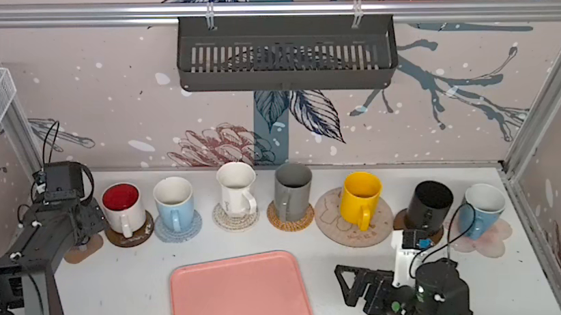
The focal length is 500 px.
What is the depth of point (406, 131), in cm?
120.1
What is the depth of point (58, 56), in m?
1.04
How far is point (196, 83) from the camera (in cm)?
94.4
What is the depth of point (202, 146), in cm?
123.0
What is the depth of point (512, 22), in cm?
99.8
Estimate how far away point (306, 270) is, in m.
1.04
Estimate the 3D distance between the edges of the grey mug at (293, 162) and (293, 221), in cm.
13.0
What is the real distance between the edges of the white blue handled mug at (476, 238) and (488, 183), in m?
0.13
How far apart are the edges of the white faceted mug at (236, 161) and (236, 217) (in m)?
0.12
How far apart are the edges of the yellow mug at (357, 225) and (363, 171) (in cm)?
12.3
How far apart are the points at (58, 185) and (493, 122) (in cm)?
97.9
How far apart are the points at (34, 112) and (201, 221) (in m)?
0.47
